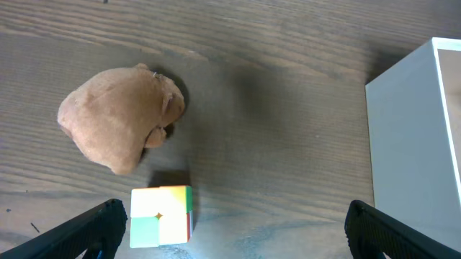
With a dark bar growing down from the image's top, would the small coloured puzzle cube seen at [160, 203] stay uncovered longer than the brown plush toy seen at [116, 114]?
yes
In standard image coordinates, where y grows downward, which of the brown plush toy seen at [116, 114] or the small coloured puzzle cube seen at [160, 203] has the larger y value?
the small coloured puzzle cube
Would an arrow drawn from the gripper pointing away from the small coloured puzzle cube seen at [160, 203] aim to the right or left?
right
